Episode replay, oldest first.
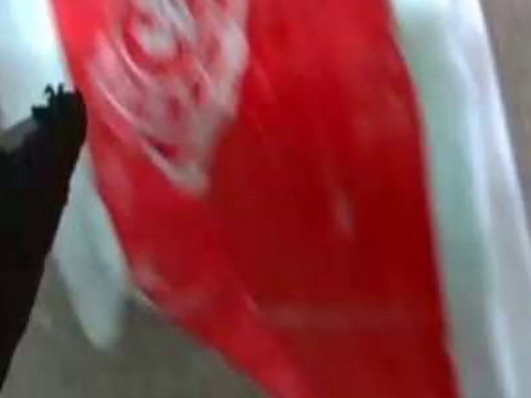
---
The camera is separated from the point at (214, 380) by 15.6 cm.
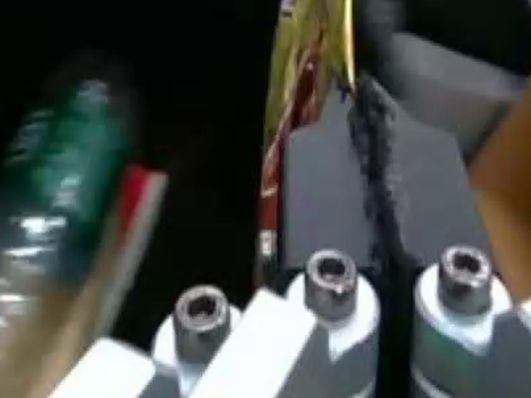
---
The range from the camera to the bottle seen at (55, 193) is 32.9 cm.
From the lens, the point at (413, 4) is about 82.7 cm away.
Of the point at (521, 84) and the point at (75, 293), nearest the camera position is the point at (75, 293).
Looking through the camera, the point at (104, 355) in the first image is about 15.3 cm away.
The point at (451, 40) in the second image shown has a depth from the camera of 87.9 cm.
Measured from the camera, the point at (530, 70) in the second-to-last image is 16.9 cm away.
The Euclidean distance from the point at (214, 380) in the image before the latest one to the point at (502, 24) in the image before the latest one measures 10.2 cm.
